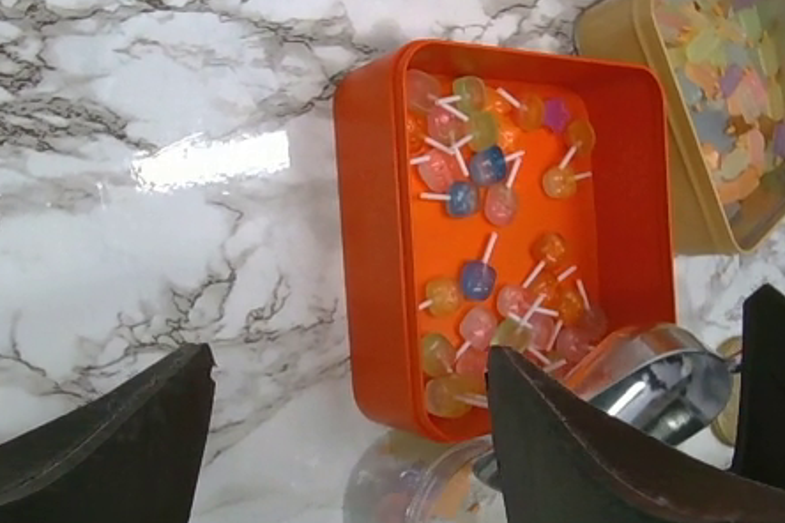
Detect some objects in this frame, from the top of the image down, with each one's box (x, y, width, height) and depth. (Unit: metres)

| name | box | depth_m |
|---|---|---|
| orange plastic container | [334, 41, 341, 401] | 0.306 |
| small lollipop candy | [405, 69, 35, 44] | 0.357 |
| small lollipop candy | [516, 94, 29, 37] | 0.401 |
| small lollipop candy | [545, 99, 28, 37] | 0.414 |
| small lollipop candy | [469, 111, 30, 41] | 0.381 |
| small lollipop candy | [566, 118, 30, 39] | 0.424 |
| small lollipop candy | [469, 145, 38, 42] | 0.386 |
| small lollipop candy | [543, 147, 48, 53] | 0.418 |
| small lollipop candy | [483, 150, 40, 76] | 0.391 |
| small lollipop candy | [410, 152, 44, 41] | 0.365 |
| small lollipop candy | [419, 182, 60, 35] | 0.373 |
| small lollipop candy | [460, 233, 37, 67] | 0.382 |
| small lollipop candy | [419, 277, 44, 39] | 0.371 |
| small lollipop candy | [460, 307, 37, 43] | 0.384 |
| small lollipop candy | [419, 332, 35, 46] | 0.368 |
| small lollipop candy | [426, 375, 46, 44] | 0.361 |

